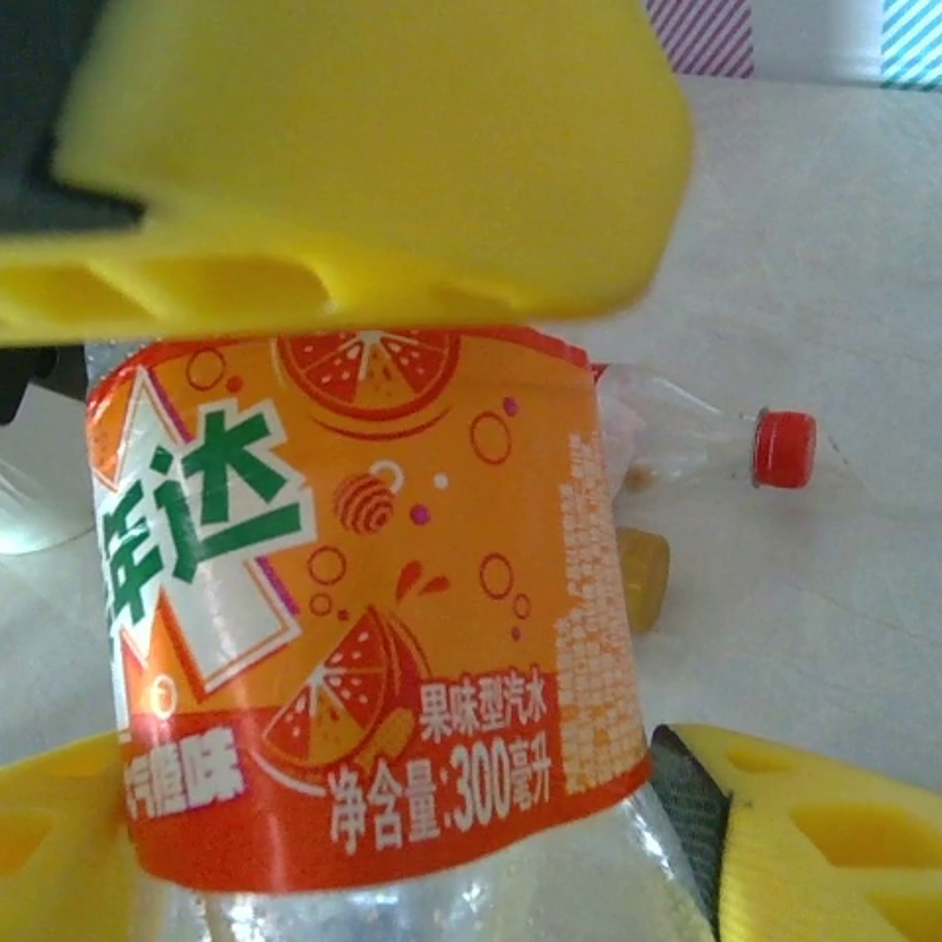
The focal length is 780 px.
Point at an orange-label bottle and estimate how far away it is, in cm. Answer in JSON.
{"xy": [374, 679], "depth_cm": 6.3}
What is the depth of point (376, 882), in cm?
6.1
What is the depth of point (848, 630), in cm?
28.2
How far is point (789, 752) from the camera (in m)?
0.080
